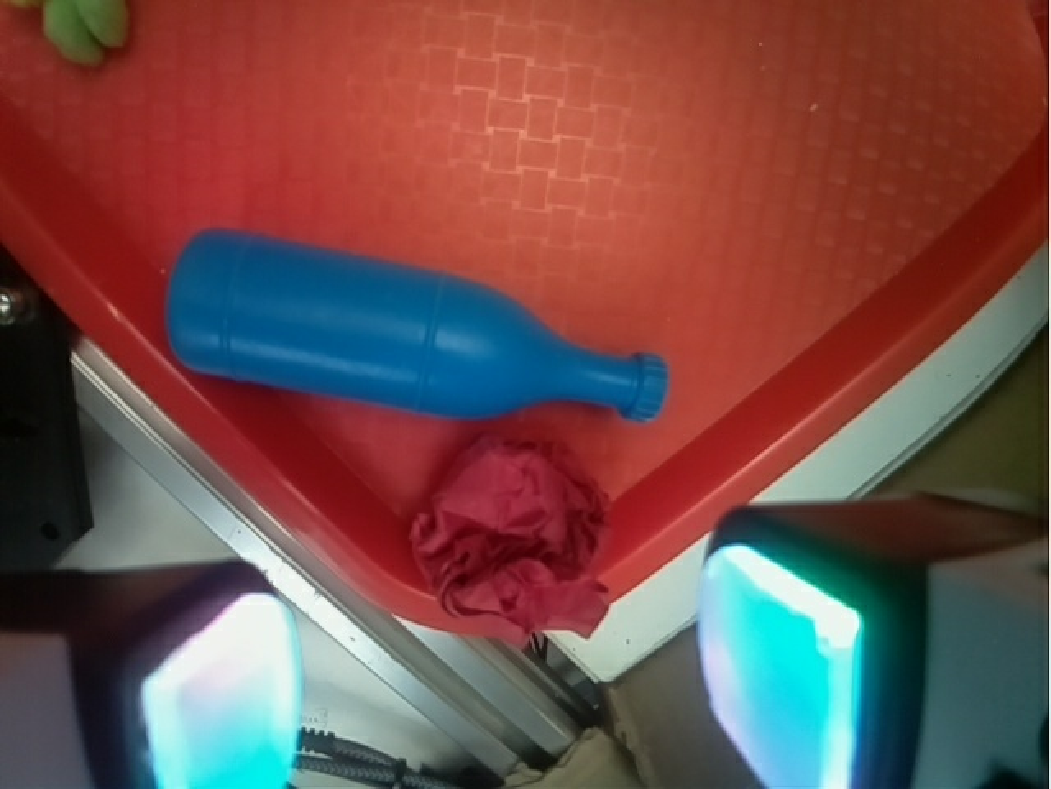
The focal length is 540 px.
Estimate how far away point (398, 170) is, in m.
0.13
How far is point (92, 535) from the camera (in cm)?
14.6
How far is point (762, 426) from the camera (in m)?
0.15
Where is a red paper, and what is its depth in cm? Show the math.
Position in the image: (513, 530)
Endpoints: (508, 638), (511, 441)
Apparent size = √((511 - 508)² + (638 - 441)²) = 197 px
Real size ≈ 4.4 cm
Depth = focal length × real size / apparent size = 540 × 4.4 / 197 = 12.1 cm
